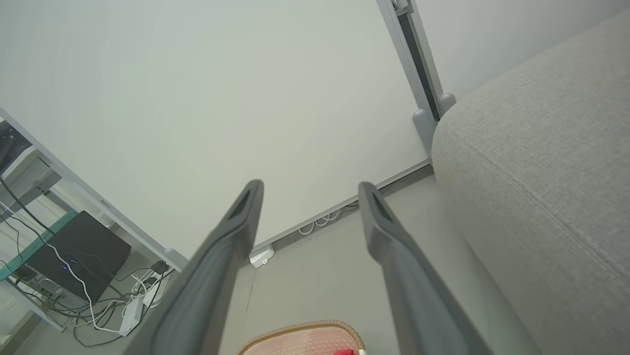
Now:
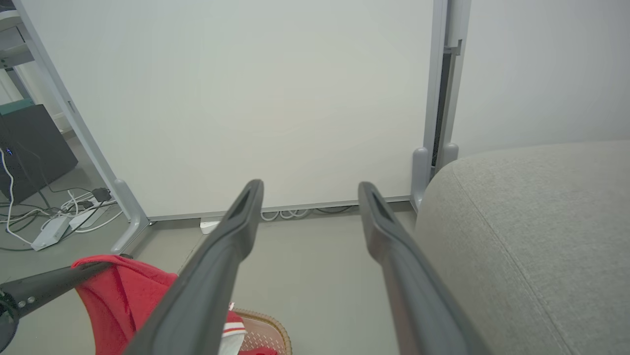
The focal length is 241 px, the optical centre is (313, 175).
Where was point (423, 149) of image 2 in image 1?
[420, 110]
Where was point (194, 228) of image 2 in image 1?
[246, 266]
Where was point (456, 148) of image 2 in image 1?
[451, 96]
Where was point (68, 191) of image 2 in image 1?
[132, 275]
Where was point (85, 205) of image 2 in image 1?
[150, 281]
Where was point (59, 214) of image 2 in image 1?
[132, 298]
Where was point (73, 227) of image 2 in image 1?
[147, 304]
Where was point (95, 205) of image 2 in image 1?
[158, 278]
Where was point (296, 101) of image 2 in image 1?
[284, 120]
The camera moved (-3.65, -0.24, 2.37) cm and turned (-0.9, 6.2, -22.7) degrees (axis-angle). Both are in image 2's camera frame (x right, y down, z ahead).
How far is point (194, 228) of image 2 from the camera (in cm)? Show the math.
Same point in image 1: (246, 266)
Lens distortion: small
With the camera's turn undone = (246, 266) rotated by (0.9, -6.2, 22.7) degrees = (187, 226)
Shift in x = 187 - 194 = -7 px, too small to triangulate
Depth ~ 89.2 cm
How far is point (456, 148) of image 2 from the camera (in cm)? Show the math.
Same point in image 1: (451, 96)
Lens distortion: small
With the camera's turn undone = (451, 96) rotated by (0.9, -6.2, 22.7) degrees = (438, 148)
Shift in x = 438 - 456 = -18 px
Pixels from centre = 438 - 313 = 125 px
Depth = (focal length * move right - pixels from centre * move ahead) / shift = (241 * (-3.65) - 125 * 2.37) / (-18) = (-879.65 - 296.25) / (-18) = -1175.9 / (-18) = 65.3 cm
